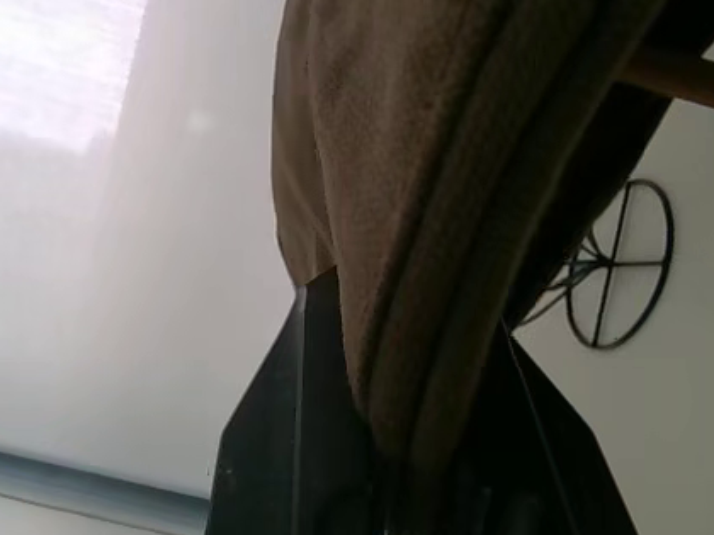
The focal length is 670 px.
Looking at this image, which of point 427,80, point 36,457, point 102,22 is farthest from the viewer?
point 36,457

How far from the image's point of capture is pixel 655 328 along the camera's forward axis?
17.59 inches

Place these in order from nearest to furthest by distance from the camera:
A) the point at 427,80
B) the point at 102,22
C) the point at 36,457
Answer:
the point at 427,80 → the point at 102,22 → the point at 36,457

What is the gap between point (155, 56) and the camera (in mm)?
626

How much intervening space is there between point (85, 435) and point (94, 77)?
1.424ft

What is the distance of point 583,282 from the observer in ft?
1.801

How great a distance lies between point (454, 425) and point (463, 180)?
0.023 metres

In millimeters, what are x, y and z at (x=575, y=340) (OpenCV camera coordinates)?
(171, 57, 540)

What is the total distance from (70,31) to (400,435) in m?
0.656

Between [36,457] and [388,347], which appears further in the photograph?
[36,457]

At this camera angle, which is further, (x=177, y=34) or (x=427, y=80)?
(x=177, y=34)

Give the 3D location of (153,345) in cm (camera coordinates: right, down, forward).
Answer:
(-23.2, 8.9, 75.6)

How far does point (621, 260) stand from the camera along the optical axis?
0.506m

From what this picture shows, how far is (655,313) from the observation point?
17.75 inches

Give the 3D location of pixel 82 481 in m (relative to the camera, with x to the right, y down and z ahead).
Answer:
(-0.344, 0.270, 0.830)

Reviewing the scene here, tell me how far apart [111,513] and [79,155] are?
45.0 cm

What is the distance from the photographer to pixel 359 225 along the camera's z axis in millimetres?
68

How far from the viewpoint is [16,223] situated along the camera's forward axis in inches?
26.98

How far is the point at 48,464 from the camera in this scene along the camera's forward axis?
82.0cm

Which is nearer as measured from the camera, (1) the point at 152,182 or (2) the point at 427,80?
(2) the point at 427,80

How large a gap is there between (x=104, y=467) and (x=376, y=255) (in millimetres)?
863

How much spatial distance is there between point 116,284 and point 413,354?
2.342ft

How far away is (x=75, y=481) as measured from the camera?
82.8cm
